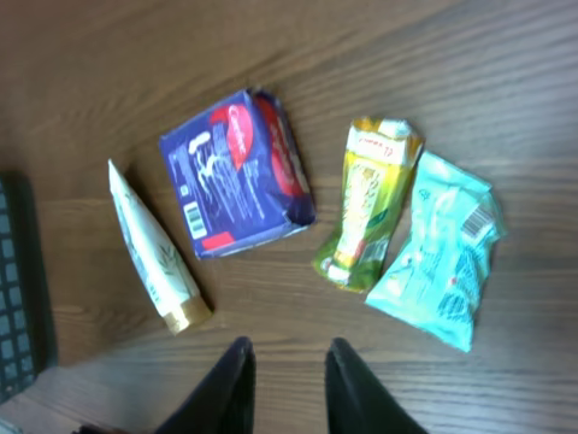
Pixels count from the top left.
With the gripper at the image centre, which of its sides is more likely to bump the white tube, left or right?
left

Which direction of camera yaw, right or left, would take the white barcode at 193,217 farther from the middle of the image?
right

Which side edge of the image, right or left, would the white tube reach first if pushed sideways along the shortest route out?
left

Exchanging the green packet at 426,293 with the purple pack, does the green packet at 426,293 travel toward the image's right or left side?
left

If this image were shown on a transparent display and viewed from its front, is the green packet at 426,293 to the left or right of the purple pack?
right

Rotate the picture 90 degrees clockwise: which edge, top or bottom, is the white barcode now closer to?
top

